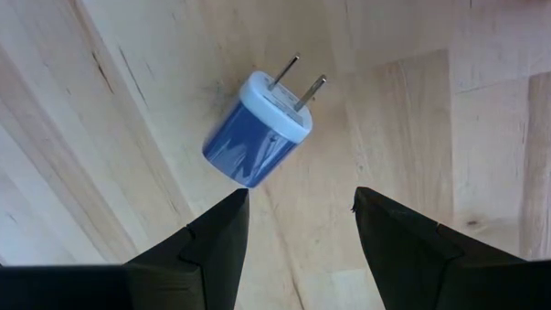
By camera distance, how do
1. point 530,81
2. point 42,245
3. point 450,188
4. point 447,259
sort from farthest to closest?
point 42,245 → point 450,188 → point 530,81 → point 447,259

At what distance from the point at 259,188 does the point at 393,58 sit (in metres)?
0.087

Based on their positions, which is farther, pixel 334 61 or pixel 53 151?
pixel 53 151

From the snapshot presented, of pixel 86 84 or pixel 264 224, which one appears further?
pixel 264 224

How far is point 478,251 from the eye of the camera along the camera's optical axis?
60mm

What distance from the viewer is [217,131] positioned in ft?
0.365

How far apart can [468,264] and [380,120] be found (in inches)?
3.40

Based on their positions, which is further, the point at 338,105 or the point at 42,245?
the point at 42,245

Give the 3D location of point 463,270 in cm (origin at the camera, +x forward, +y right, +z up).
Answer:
(5.3, 3.4, -2.1)

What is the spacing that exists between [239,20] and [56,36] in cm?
7.9

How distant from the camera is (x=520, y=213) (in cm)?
14.9

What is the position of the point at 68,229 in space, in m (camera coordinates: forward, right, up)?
(0.179, -0.124, -0.044)

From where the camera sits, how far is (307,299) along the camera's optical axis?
0.192 meters

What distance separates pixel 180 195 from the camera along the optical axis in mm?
160

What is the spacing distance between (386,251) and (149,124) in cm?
11.7

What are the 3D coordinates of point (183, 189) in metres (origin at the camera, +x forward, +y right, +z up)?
(0.159, -0.049, -0.018)

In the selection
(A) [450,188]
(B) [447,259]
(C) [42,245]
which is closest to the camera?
(B) [447,259]

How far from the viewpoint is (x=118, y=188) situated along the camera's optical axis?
0.161 m

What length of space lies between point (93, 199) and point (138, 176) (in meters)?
0.034

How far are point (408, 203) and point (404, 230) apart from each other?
88mm

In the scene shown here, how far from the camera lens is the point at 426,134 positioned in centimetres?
13.3

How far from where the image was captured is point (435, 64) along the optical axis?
0.119 metres

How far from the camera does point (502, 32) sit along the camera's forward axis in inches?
4.40
